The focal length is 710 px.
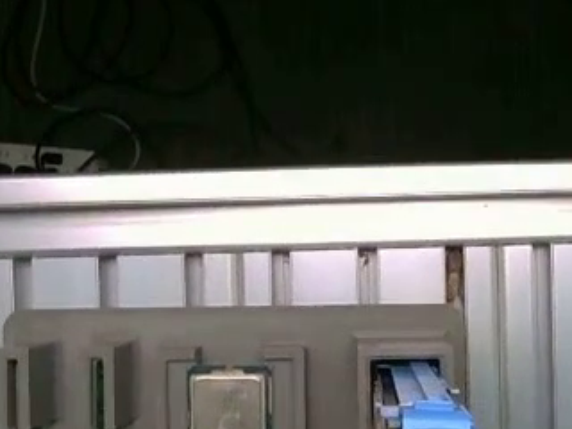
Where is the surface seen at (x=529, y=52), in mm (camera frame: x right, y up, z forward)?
(396, 264, 1123)

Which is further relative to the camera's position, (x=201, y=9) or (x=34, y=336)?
(x=201, y=9)

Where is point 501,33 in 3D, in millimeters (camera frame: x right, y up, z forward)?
(350, 295, 1132)

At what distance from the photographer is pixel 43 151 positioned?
122.3 centimetres

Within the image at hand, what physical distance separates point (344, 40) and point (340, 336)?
3.016ft

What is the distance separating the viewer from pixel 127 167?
3.953 feet

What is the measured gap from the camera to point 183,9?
1211 mm

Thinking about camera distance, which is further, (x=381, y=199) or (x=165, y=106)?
(x=165, y=106)

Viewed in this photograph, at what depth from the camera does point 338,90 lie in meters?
1.162

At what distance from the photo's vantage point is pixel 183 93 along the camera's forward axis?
120.2 cm

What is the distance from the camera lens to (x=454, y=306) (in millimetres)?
316

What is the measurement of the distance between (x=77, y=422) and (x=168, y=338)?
0.056 metres

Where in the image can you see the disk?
(420,394)

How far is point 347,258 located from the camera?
323 mm

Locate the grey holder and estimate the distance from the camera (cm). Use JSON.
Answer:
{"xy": [67, 344], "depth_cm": 32.7}

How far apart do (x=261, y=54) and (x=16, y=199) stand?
2.896 ft

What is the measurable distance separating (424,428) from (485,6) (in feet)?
3.577

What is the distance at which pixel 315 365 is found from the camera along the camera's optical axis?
31.3cm

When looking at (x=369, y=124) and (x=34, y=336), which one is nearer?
(x=34, y=336)

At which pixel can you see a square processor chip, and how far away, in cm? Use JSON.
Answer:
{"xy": [229, 408], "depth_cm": 30.5}
